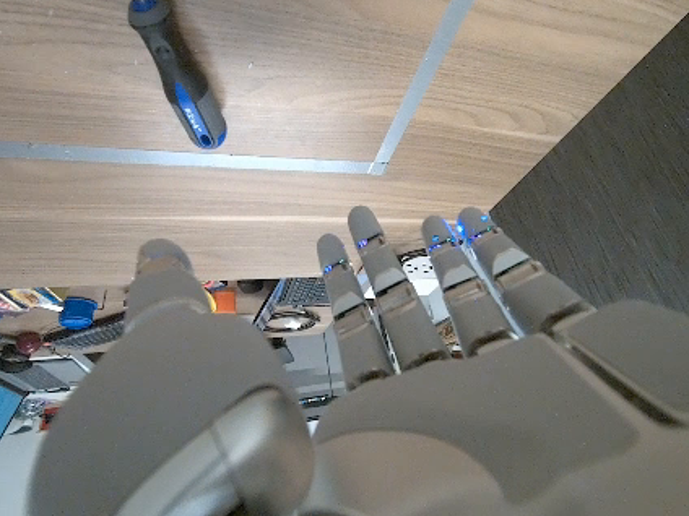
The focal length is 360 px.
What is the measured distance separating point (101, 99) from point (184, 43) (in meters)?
0.083

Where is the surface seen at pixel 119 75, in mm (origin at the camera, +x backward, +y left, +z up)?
(-265, 165, 123)

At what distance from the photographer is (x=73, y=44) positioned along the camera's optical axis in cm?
24.3

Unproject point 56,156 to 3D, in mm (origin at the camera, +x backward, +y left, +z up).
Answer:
(-303, 243, 78)

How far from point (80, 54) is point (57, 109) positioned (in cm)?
5.0

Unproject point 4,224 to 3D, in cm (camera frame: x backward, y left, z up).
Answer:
(-34.7, 33.1, 2.9)

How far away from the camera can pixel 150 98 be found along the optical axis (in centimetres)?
28.4

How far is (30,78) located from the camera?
252mm

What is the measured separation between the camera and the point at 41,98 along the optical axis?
0.868ft

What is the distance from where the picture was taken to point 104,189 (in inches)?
13.43

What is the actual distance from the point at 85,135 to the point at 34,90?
41 mm

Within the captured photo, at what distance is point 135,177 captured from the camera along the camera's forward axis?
339mm

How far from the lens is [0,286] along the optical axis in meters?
0.417

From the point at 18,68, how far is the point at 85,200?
0.406ft

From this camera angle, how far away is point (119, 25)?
0.787 feet

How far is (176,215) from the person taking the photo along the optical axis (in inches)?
15.41
